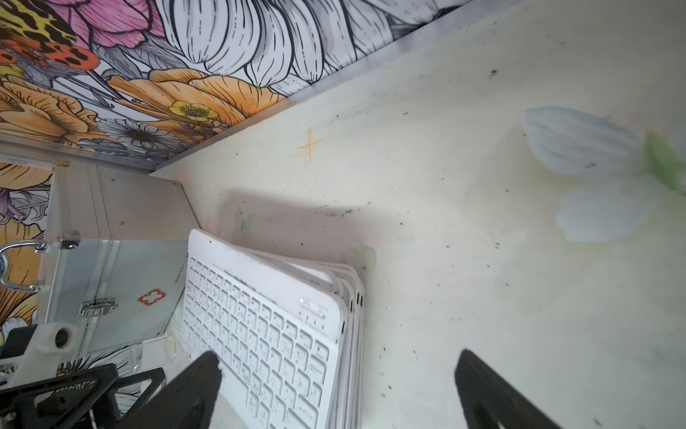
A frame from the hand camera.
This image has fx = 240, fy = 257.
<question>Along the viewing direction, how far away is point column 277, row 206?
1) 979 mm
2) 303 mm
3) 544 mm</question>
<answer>2)</answer>
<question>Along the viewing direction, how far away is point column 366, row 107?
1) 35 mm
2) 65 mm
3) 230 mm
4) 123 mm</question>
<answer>3)</answer>
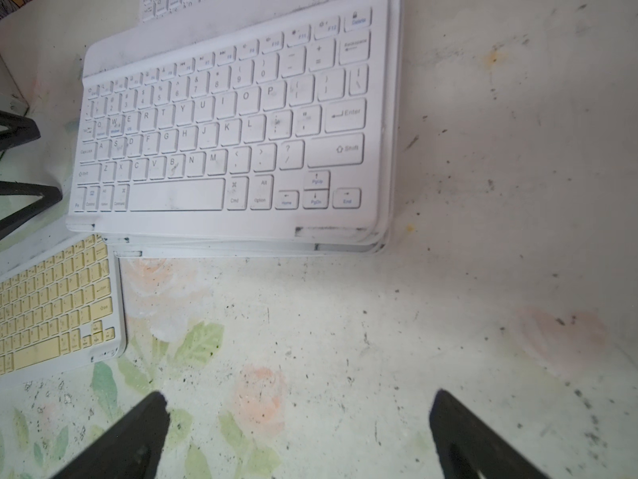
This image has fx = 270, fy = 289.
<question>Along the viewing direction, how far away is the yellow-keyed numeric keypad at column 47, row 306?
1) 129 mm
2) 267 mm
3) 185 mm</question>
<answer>2)</answer>
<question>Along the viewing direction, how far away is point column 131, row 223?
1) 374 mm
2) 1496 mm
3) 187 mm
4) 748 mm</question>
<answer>3)</answer>
